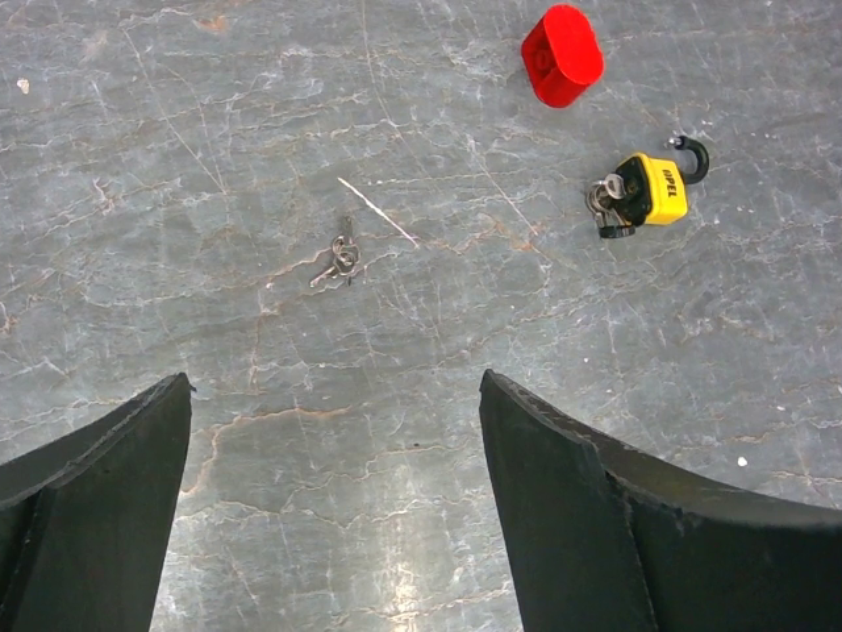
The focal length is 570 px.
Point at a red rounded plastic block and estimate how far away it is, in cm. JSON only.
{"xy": [562, 55], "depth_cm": 39.4}
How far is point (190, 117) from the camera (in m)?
0.361
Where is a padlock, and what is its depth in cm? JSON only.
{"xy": [640, 196], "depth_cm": 39.5}
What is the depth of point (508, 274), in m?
0.387
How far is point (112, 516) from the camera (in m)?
0.097
